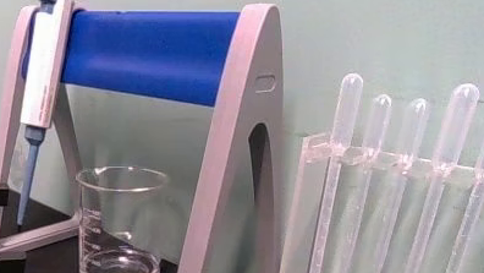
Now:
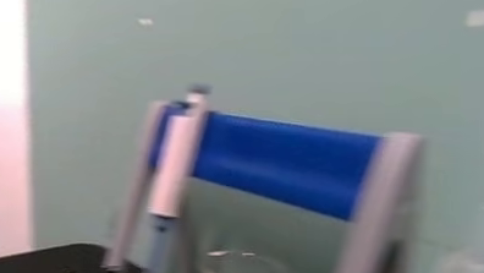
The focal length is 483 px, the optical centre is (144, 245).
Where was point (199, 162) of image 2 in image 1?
[68, 63]
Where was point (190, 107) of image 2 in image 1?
[52, 2]
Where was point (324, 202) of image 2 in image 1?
[189, 90]
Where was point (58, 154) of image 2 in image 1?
out of view
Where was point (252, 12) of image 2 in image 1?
out of view
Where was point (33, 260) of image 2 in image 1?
out of view
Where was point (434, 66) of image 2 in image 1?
out of view
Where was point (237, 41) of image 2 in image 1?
out of view
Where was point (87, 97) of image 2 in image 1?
out of view
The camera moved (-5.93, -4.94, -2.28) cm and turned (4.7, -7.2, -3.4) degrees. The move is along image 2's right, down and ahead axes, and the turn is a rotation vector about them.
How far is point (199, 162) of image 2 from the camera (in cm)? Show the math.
Match in image 1: (68, 63)
Lens distortion: small
Without the rotation = (68, 63) rotated by (-4.7, 7.2, 3.4) degrees = (140, 106)
Disparity in x = 140 − 199 = -59 px
Pixels from centre = 140 − 144 = -4 px
Depth = (focal length × move right − pixels from centre × move ahead) ÷ disparity = (483 × (-5.93) − (-4) × (-2.28)) ÷ (-59) = (-2864.19 − 9.12) ÷ (-59) = -2873.31 ÷ (-59) = 48.7 cm
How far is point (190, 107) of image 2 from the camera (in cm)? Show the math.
Match in image 1: (52, 2)
Lens distortion: small
Without the rotation = (52, 2) rotated by (-4.7, 7.2, 3.4) degrees = (129, 50)
Disparity in x = 129 − 190 = -61 px
Pixels from centre = 129 − 144 = -15 px
Depth = (focal length × move right − pixels from centre × move ahead) ÷ disparity = (483 × (-5.93) − (-15) × (-2.28)) ÷ (-61) = (-2864.19 − 34.2) ÷ (-61) = -2898.39 ÷ (-61) = 47.5 cm
